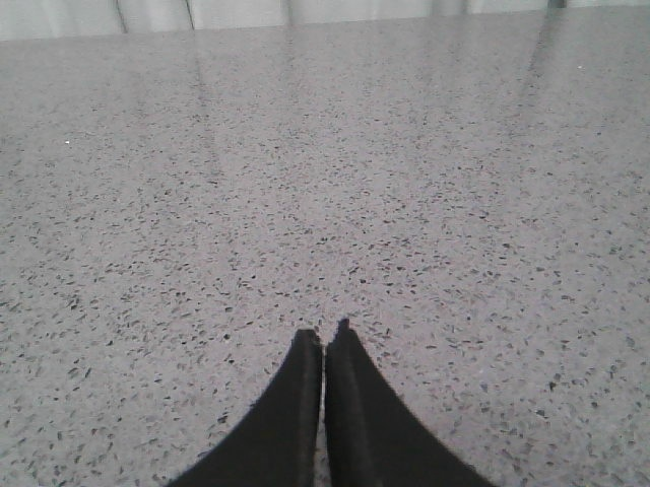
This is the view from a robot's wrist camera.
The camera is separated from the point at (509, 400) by 15.4 centimeters.
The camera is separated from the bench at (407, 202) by 24.9 centimeters.
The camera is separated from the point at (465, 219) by 23.5 centimeters.
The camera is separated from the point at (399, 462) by 6.6 centimeters.
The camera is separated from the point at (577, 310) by 18.3 centimeters.
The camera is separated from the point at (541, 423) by 14.7 centimeters.
